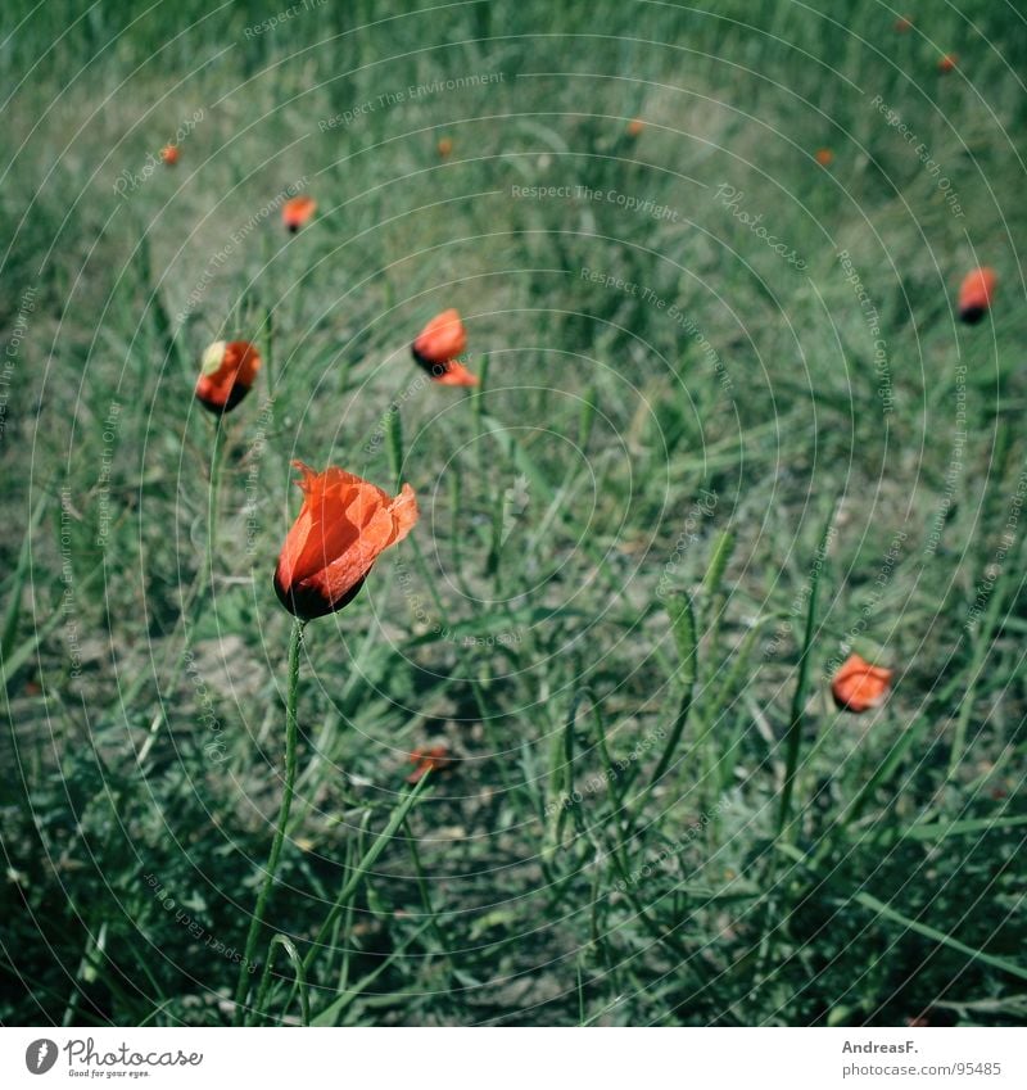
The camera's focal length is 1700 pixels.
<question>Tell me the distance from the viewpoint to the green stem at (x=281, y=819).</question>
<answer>53.3 cm.</answer>
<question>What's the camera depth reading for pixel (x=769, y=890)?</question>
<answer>63.3 cm.</answer>
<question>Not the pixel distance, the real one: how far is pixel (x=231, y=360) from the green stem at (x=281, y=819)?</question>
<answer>19.1 cm.</answer>
